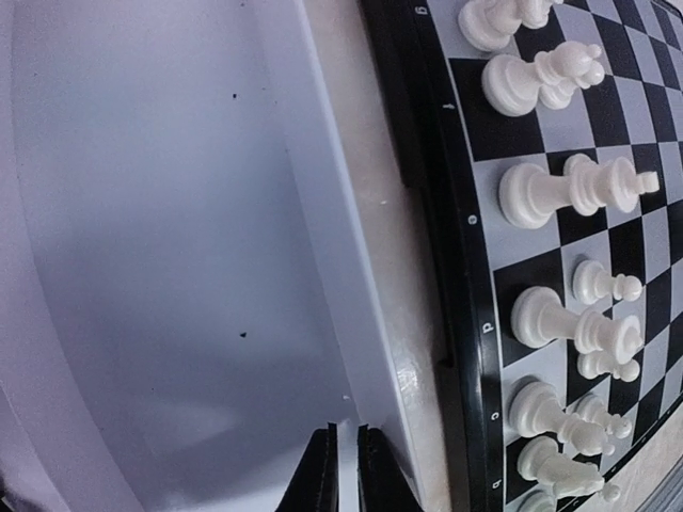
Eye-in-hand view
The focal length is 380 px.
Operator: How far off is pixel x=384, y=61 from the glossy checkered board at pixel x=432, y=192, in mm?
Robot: 42 mm
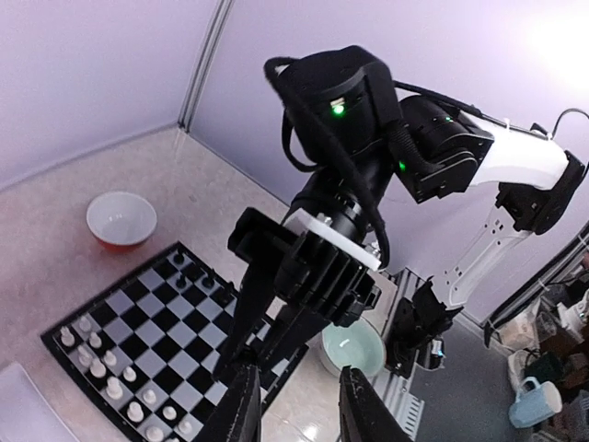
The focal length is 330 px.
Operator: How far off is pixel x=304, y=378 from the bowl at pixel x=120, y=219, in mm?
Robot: 401 mm
